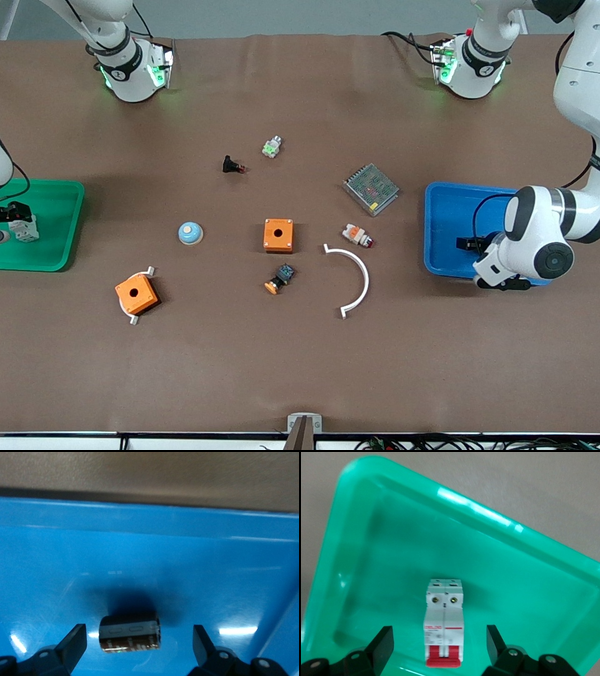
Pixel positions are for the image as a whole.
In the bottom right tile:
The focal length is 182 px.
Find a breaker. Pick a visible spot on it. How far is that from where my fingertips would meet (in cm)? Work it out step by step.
Where the fingertips would meet: pixel (439, 630), depth ≈ 16.4 cm
Breaker: pixel (444, 622), depth ≈ 15.7 cm
Forward = object depth - fingertip depth = 15.7 - 16.4 = -0.7 cm
Right of the fingertips ≈ 0.4 cm
Down from the fingertips ≈ -0.9 cm
Straight-line distance = √(forward² + right² + down²) = √((-0.7)² + 0.4² + (-0.9)²) = 1.2 cm
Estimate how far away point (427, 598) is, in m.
0.172
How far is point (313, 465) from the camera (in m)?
0.177
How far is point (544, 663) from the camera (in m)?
0.096
